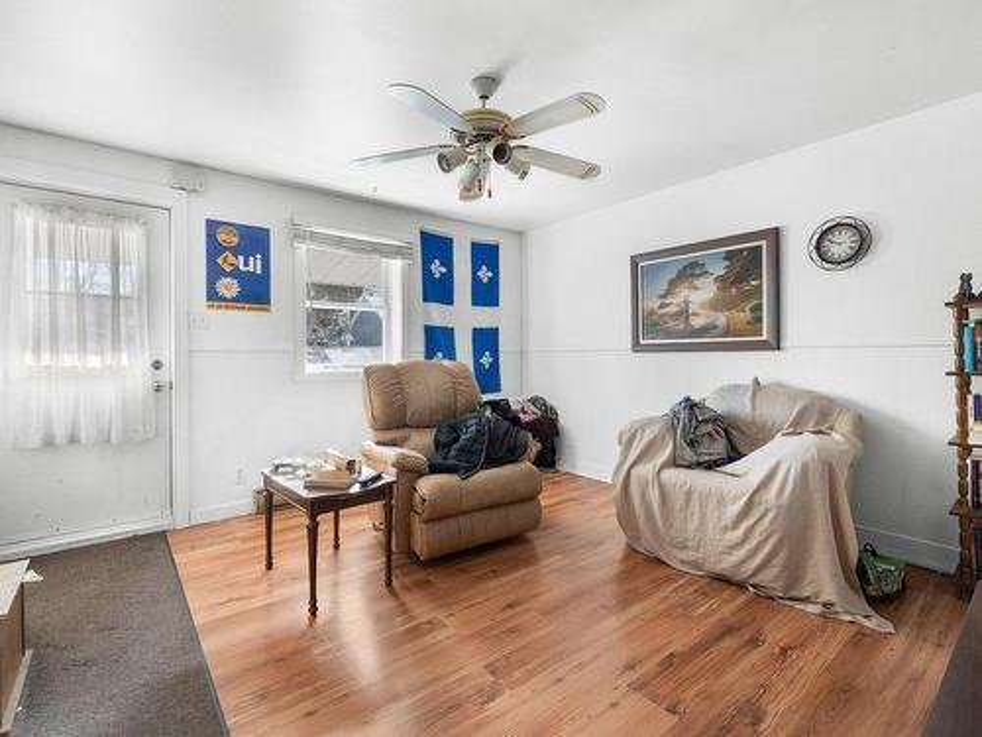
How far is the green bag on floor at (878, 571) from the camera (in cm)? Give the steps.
Edges: (869, 542), (869, 599)
Actual span ≈ 26.2 cm
Span in the image = 599 − 542 = 57 px
Focal length ≈ 500 px
Distance from the camera = focal length × actual span ÷ span in the image = 500 × 26.2 ÷ 57 = 229.8 cm
